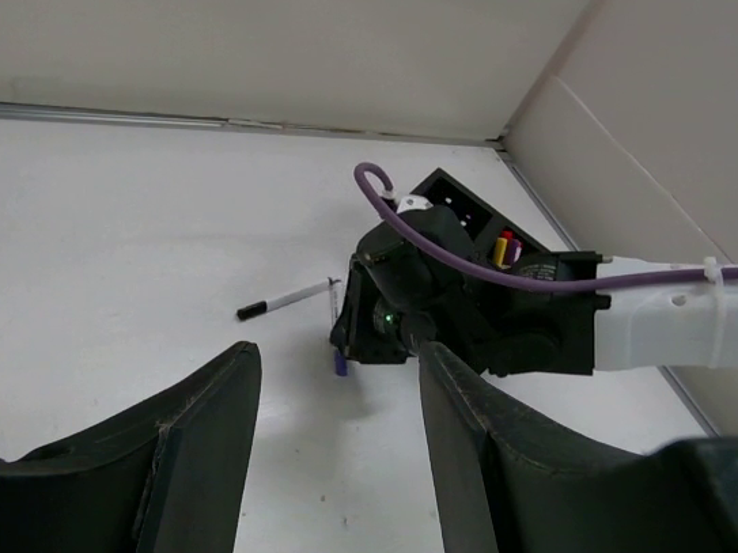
**Question:** Which is farther from the spot the photo was taken from, point 381,510 or point 534,283? Tell me briefly.
**Answer:** Point 381,510 is deeper.

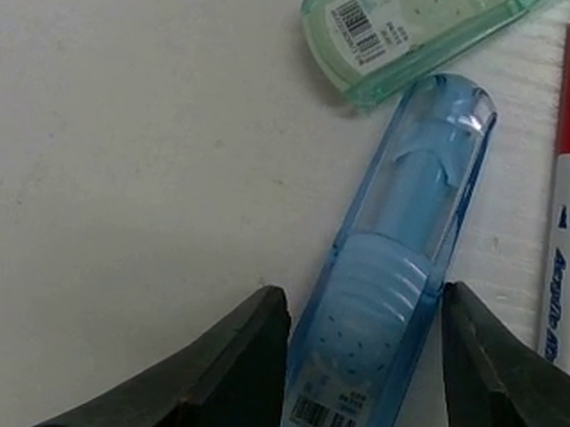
**Question:** Which is farther from the spot the photo was taken from, point 15,404 or point 352,351? Tell me briefly.
**Answer:** Point 15,404 is deeper.

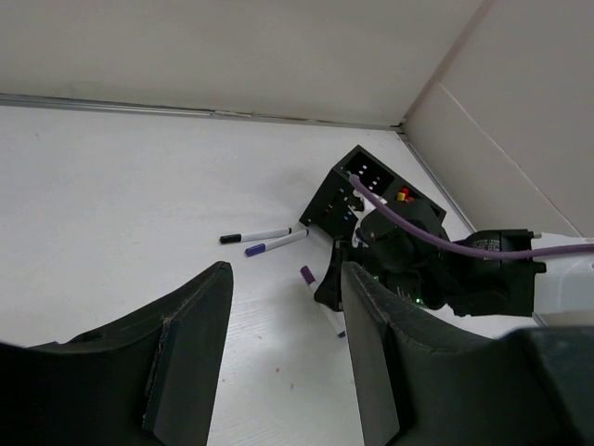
**Question:** Which is farther from the spot the photo was taken from, point 348,390 or point 190,292? Tell me briefly.
**Answer:** Point 348,390 is deeper.

